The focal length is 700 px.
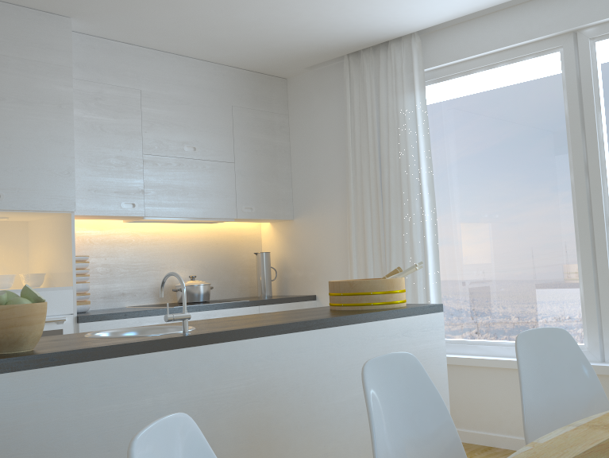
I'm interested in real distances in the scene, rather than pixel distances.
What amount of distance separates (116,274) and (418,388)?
326 centimetres

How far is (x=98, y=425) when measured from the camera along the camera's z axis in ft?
6.87

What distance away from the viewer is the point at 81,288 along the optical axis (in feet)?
14.3

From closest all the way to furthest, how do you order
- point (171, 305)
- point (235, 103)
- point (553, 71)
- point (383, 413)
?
1. point (383, 413)
2. point (553, 71)
3. point (171, 305)
4. point (235, 103)

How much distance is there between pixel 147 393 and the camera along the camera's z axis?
7.30ft

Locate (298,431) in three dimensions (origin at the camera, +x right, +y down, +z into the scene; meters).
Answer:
(-0.02, 0.77, 2.70)

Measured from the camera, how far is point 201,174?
498 centimetres

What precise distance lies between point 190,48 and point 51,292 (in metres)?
1.93

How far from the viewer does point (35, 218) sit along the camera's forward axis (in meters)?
4.24

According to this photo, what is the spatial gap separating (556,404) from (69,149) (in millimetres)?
2933

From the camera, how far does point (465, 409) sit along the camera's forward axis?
4.55m

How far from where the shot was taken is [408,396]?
2.03 metres

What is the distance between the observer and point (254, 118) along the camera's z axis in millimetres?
5399

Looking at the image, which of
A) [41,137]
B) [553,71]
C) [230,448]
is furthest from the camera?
[553,71]

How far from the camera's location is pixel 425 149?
4726mm

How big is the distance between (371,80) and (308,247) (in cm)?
138

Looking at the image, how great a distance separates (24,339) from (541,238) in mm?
3204

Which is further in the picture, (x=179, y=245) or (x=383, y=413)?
(x=179, y=245)

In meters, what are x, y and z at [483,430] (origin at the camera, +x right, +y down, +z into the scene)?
(1.12, 1.26, 4.46)

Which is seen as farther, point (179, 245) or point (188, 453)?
point (179, 245)

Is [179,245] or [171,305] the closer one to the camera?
[171,305]

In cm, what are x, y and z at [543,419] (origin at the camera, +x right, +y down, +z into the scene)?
(81, 64, 242)

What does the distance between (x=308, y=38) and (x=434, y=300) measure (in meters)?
1.94
